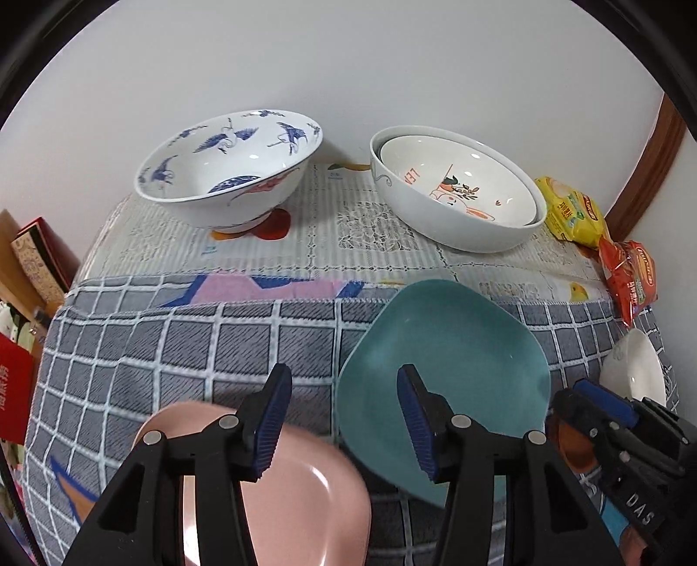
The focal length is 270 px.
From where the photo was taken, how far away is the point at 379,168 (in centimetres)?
20.6

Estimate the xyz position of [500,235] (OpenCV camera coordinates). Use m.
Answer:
(0.127, -0.055, 0.187)

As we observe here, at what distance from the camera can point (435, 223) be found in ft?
0.652

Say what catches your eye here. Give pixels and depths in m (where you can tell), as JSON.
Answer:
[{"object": "yellow snack packet", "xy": [571, 213]}, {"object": "plain white bowl", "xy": [636, 370]}, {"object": "blue-patterned bowl", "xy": [227, 170], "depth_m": 0.262}, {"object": "teal plate", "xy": [444, 362], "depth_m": 0.173}, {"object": "pink plate", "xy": [301, 496], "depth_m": 0.112}]

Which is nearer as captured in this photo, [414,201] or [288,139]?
[414,201]

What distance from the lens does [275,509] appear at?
0.364 feet

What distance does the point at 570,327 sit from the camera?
203 mm

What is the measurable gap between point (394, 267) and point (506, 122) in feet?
0.955

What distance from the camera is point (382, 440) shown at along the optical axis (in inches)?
5.63

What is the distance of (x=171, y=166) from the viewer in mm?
213

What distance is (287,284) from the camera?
198 mm

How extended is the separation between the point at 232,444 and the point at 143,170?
0.252m

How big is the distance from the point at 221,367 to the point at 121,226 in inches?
10.14

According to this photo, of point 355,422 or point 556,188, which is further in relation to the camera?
point 556,188

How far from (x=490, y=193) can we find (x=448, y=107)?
0.125 m

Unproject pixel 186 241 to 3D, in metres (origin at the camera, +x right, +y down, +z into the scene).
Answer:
(-0.158, -0.061, 0.232)

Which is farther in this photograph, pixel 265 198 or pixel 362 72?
pixel 362 72

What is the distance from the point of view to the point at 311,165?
31.2 cm
